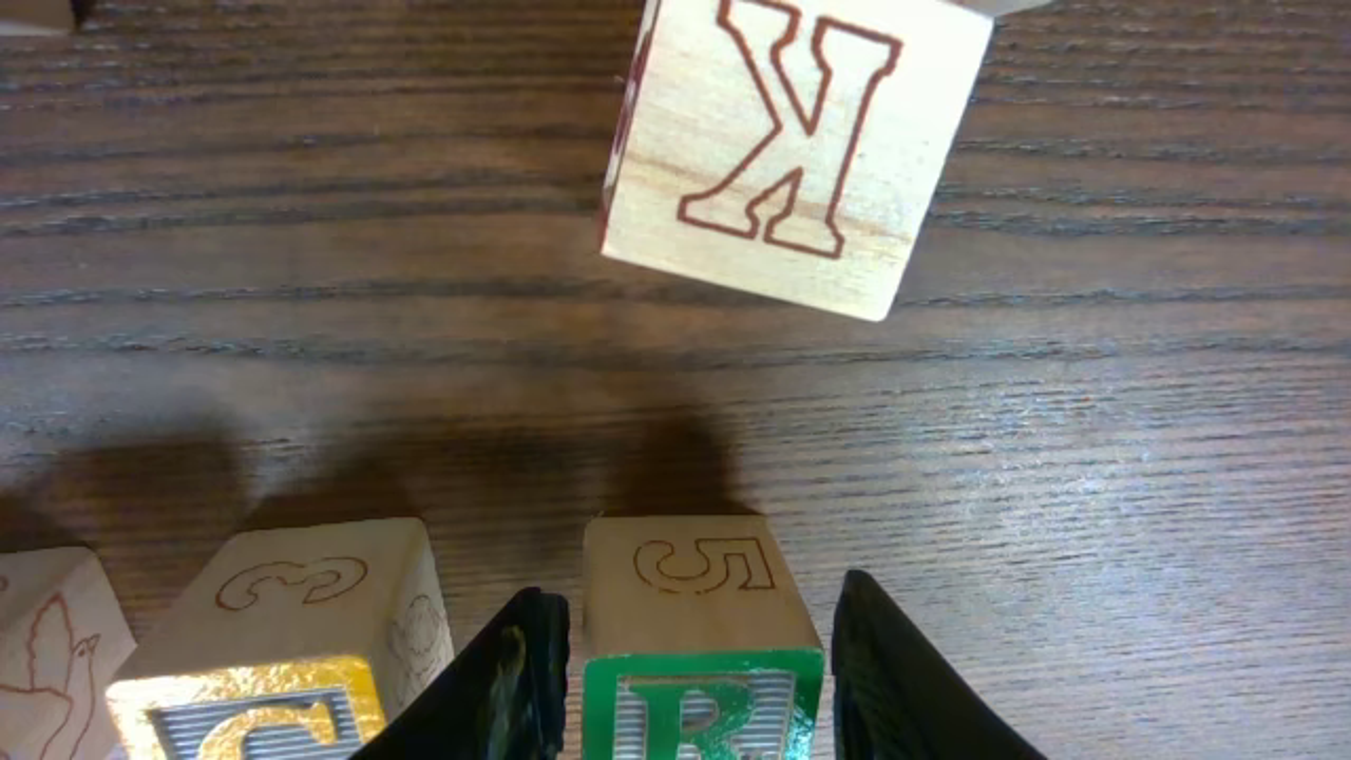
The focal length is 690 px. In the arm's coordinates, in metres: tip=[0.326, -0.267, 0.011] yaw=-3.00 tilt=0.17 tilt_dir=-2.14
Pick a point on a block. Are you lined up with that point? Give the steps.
Block: pixel (706, 668)
Going straight down, the gripper lands at: (669, 623)
Gap right in the picture ~ 0.003 m
Gap up in the picture ~ 0.006 m, ignoring height (the point only appears below the landing spot because of the viewpoint)
Picture right, in the arm's axes = (cos(yaw), sin(yaw)) = (cos(-3.00), sin(-3.00)) = (-0.990, -0.141)
Picture up, in the arm's axes = (-sin(yaw), cos(yaw)) = (0.141, -0.990)
Move = gap right * picture right + gap up * picture up = 0.003 * (-0.990, -0.141) + 0.006 * (0.141, -0.990) = (-0.002, -0.006) m
Target = tip + move = (0.326, -0.267) + (-0.002, -0.006) = (0.324, -0.273) m
Length of the move = sqrt((-0.002)**2 + (-0.006)**2) = 0.006 m
Lined up (within 0.02 m)? 0.006 < 0.02, so yes
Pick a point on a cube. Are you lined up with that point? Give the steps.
Cube: pixel (794, 102)
Going straight down, the gripper lands at: (669, 623)
Gap right in the picture ~ 0.009 m
Gap up in the picture ~ 0.066 m
Picture right, in the arm's axes = (cos(yaw), sin(yaw)) = (cos(-3.00), sin(-3.00)) = (-0.990, -0.141)
Picture up, in the arm's axes = (-sin(yaw), cos(yaw)) = (0.141, -0.990)
Move = gap right * picture right + gap up * picture up = 0.009 * (-0.990, -0.141) + 0.066 * (0.141, -0.990) = (0.000, -0.067) m
Target = tip + move = (0.326, -0.267) + (0.000, -0.067) = (0.326, -0.334) m
Length of the move = sqrt(0.000**2 + (-0.067)**2) = 0.067 m
Lined up (within 0.02 m)? 0.067 >= 0.02, so no
